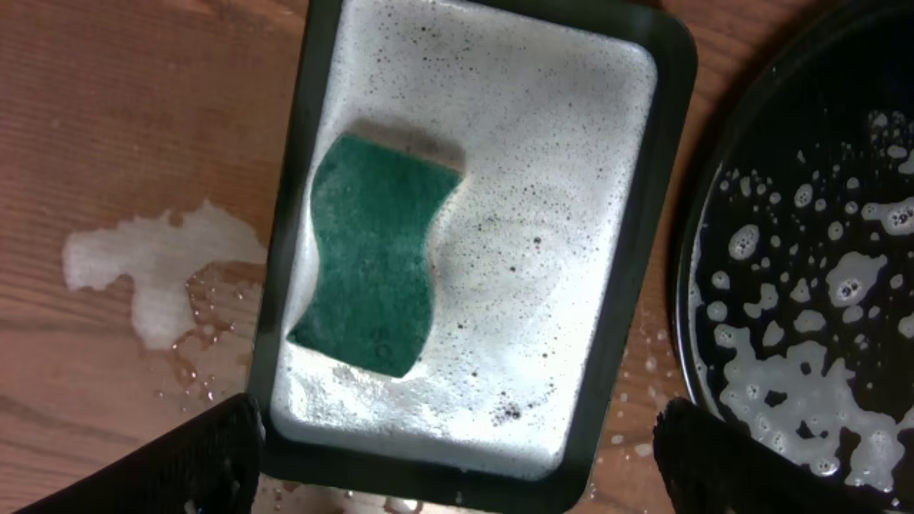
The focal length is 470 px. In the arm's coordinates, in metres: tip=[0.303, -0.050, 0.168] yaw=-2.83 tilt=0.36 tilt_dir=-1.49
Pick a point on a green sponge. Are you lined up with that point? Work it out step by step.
Green sponge: pixel (382, 190)
Spot straight below the gripper: (434, 289)
Offset right in the image ≈ -0.026 m
Offset up in the image ≈ 0.052 m
Image right, in the arm's axes = (cos(yaw), sin(yaw)) = (cos(-2.83), sin(-2.83)) = (-0.952, -0.307)
Image up, in the arm's axes = (-sin(yaw), cos(yaw)) = (0.307, -0.952)
Move = offset right · image right + offset up · image up = -0.026 · (-0.952, -0.307) + 0.052 · (0.307, -0.952) = (0.041, -0.042) m
Target = tip + move = (0.303, -0.050) + (0.041, -0.042) = (0.344, -0.092) m
Distance to move = √(0.041² + (-0.042)²) = 0.059 m
Lined up (within 0.02 m)? 0.059 ≥ 0.02, so no
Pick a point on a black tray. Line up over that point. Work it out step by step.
Black tray: pixel (306, 463)
Spot straight below the gripper: (434, 289)
Offset right in the image ≈ -0.070 m
Offset up in the image ≈ -0.096 m
Image right, in the arm's axes = (cos(yaw), sin(yaw)) = (cos(-2.83), sin(-2.83)) = (-0.952, -0.307)
Image up, in the arm's axes = (-sin(yaw), cos(yaw)) = (0.307, -0.952)
Move = offset right · image right + offset up · image up = -0.070 · (-0.952, -0.307) + (-0.096) · (0.307, -0.952) = (0.037, 0.113) m
Target = tip + move = (0.303, -0.050) + (0.037, 0.113) = (0.340, 0.063) m
Distance to move = √(0.037² + 0.113²) = 0.119 m
Lined up to begin with (within 0.02 m)? 0.119 ≥ 0.02, so no
